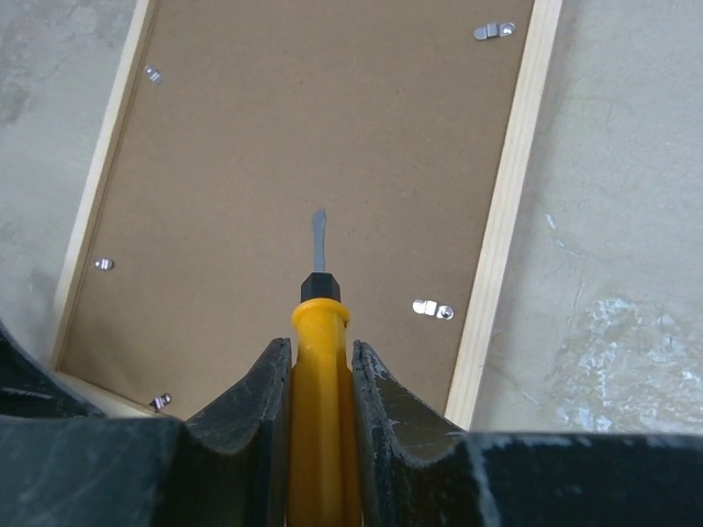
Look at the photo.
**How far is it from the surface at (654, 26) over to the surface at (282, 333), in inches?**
11.1 inches.

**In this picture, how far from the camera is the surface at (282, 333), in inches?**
12.2 inches.

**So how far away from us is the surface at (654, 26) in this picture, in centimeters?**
27.3 centimeters.

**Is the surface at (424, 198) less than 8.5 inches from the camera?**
No.

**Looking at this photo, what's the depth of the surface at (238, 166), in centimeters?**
34.3 centimeters.

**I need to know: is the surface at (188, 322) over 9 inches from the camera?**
Yes.

